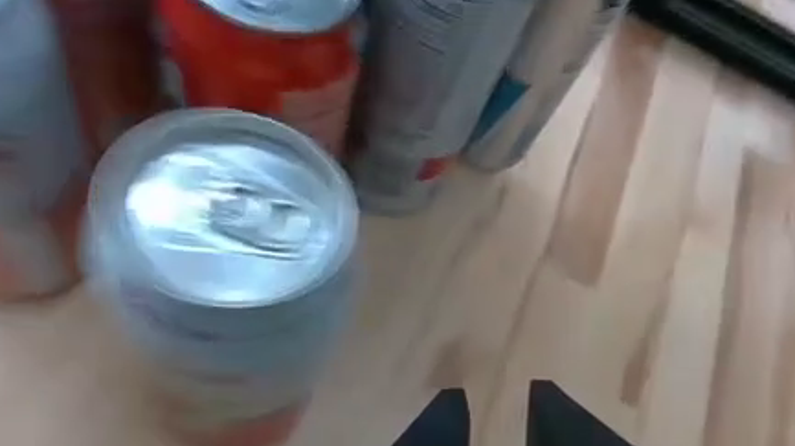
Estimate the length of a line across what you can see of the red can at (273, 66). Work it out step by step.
True size ≈ 6.0 cm
Opposite edges: (164, 66), (358, 66)
Apparent size = 358 - 164 = 194 px
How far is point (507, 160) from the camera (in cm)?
32.4
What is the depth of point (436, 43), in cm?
20.7
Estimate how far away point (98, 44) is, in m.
0.209
